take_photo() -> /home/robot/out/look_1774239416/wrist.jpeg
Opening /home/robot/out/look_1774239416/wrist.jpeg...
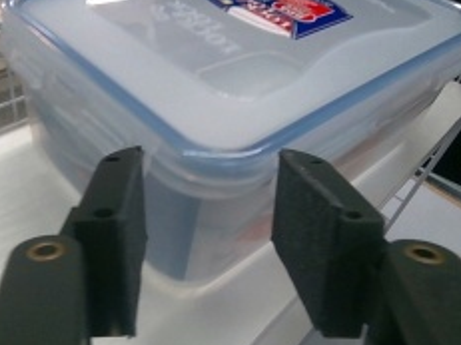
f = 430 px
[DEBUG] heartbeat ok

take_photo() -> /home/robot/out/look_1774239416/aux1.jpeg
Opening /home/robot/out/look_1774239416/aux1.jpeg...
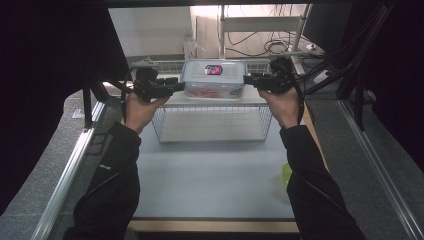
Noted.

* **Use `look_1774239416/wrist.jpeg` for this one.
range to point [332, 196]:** 3.3 in
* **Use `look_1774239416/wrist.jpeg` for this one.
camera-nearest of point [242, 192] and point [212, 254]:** point [242, 192]
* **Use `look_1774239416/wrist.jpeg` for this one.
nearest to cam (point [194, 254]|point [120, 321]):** point [120, 321]
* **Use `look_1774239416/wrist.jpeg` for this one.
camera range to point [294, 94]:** 6.4 in
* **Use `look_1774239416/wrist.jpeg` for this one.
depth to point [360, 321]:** 3.4 in
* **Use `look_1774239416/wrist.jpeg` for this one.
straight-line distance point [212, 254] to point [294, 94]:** 2.6 in
